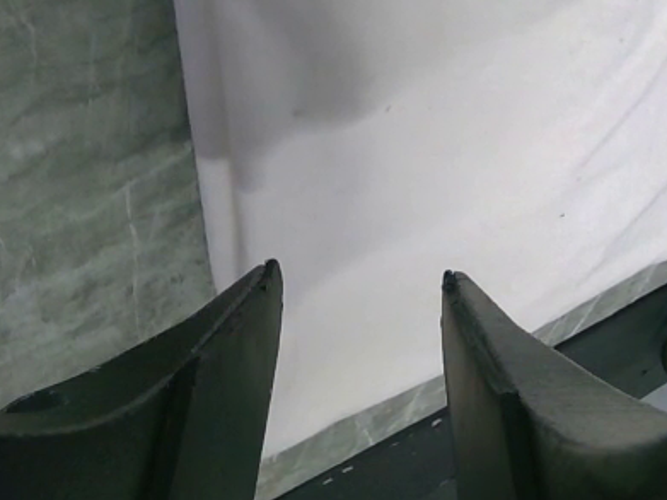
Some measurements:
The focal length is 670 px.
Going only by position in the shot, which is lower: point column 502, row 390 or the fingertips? point column 502, row 390
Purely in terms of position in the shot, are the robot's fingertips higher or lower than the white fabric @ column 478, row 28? lower
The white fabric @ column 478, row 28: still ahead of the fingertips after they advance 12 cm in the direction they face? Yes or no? no
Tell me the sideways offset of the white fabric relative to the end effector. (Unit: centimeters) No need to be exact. 3 cm right
